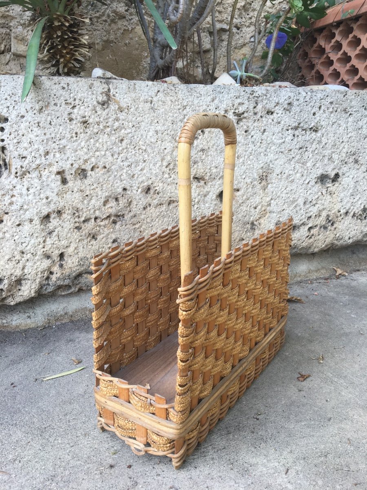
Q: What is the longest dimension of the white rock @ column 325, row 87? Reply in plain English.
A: Judging from the image, the white rock @ column 325, row 87 is about 0.103 m long.
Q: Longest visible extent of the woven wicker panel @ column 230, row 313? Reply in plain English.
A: The actual length of the woven wicker panel @ column 230, row 313 is close to 0.332 m.
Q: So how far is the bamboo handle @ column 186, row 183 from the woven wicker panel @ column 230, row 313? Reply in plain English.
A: Measured point to point, the bamboo handle @ column 186, row 183 and the woven wicker panel @ column 230, row 313 are 0.200 m apart.
